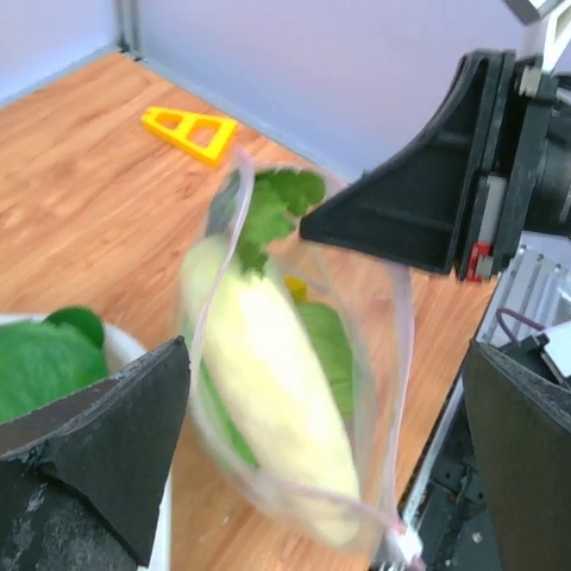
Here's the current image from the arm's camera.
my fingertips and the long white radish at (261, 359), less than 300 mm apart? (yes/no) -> Yes.
